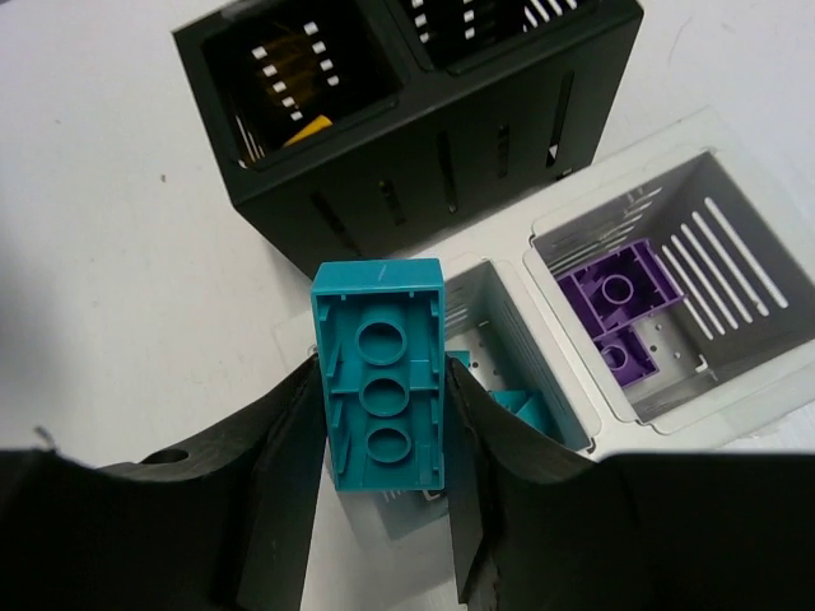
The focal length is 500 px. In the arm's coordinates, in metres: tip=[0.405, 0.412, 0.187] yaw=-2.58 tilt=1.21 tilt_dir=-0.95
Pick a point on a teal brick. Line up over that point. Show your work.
Teal brick: pixel (378, 344)
Where the gripper would land: (386, 368)
Error right in the image ≈ 0.002 m
Error up in the image ≈ 0.001 m
Image right, in the arm's axes = (cos(yaw), sin(yaw)) = (cos(-2.58), sin(-2.58)) = (-0.846, -0.533)
Image up, in the arm's axes = (-sin(yaw), cos(yaw)) = (0.533, -0.846)
Move = error right × image right + error up × image up = 0.002 × (-0.846, -0.533) + 0.001 × (0.533, -0.846) = (-0.001, -0.002) m
Goal = tip + move = (0.405, 0.412) + (-0.001, -0.002) = (0.404, 0.410) m
Length of the move = √((-0.001)² + (-0.002)²) = 0.002 m
Lined up to begin with (within 0.02 m)? 0.002 < 0.02, so yes
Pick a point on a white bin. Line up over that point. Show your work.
White bin: pixel (751, 255)
Where the gripper would land: (386, 368)
Error right in the image ≈ 0.132 m
Error up in the image ≈ 0.050 m
Image right, in the arm's axes = (cos(yaw), sin(yaw)) = (cos(-2.58), sin(-2.58)) = (-0.846, -0.533)
Image up, in the arm's axes = (-sin(yaw), cos(yaw)) = (0.533, -0.846)
Move = error right × image right + error up × image up = 0.132 × (-0.846, -0.533) + 0.050 × (0.533, -0.846) = (-0.085, -0.113) m
Goal = tip + move = (0.405, 0.412) + (-0.085, -0.113) = (0.320, 0.299) m
Length of the move = √((-0.085)² + (-0.113)²) = 0.141 m
Lined up to begin with (within 0.02 m)? 0.141 ≥ 0.02, so no
